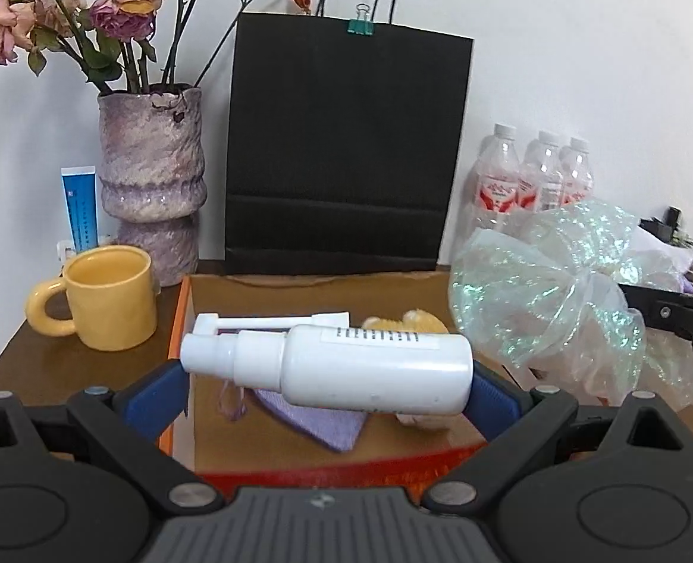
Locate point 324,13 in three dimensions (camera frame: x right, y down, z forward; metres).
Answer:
(-0.025, -0.341, 0.495)

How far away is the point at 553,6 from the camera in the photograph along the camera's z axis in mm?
519

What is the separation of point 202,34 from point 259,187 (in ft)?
0.75

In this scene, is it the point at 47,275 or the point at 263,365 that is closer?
the point at 263,365

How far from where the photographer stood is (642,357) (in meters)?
0.17

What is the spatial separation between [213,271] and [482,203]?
38.4cm

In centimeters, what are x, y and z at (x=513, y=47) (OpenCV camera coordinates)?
(24.6, -33.3, 54.6)

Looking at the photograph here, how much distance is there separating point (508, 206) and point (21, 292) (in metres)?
0.79

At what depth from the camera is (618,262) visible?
0.20 m

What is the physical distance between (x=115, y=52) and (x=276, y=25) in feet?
0.58

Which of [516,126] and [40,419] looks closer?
[40,419]

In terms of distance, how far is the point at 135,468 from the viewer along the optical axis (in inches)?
2.56

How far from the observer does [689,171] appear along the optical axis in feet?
2.24

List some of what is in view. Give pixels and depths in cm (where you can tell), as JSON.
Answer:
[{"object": "purple pouch", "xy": [310, 419], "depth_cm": 33.7}, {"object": "white spray bottle", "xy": [328, 366], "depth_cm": 12.9}, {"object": "red cardboard box", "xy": [185, 332]}]

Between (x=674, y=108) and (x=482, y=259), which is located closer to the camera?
(x=482, y=259)

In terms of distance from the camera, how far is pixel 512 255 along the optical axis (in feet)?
0.67

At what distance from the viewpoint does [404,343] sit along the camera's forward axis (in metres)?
0.14

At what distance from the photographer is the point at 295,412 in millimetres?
339
